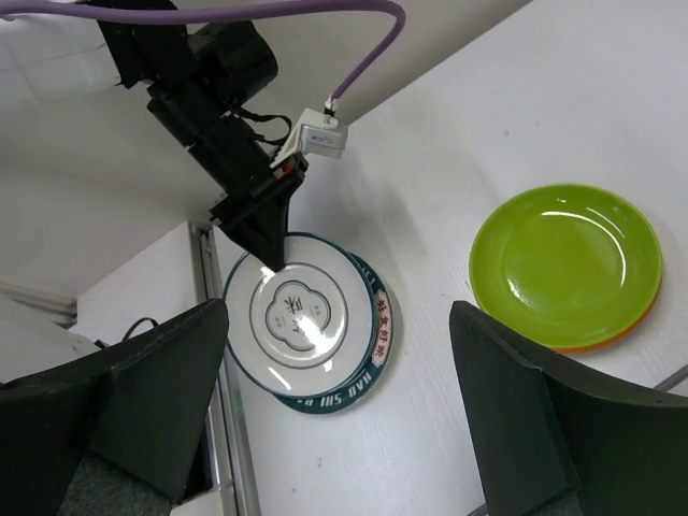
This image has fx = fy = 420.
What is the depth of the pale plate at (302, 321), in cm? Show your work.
Real size ~ 13.9 cm
Edges: (278, 272), (333, 388)
Size in the image = sqrt((333 - 278)**2 + (388 - 272)**2) = 128 px
Distance = focal length * real size / size in the image = 420 * 13.9 / 128 = 45.6 cm
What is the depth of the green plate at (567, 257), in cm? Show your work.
Real size ~ 15.2 cm
Edges: (485, 222), (651, 306)
Size in the image = sqrt((651 - 485)**2 + (306 - 222)**2) = 186 px
Distance = focal length * real size / size in the image = 420 * 15.2 / 186 = 34.3 cm
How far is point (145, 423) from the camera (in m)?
0.09
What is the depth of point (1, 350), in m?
0.33
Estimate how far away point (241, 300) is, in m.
0.48
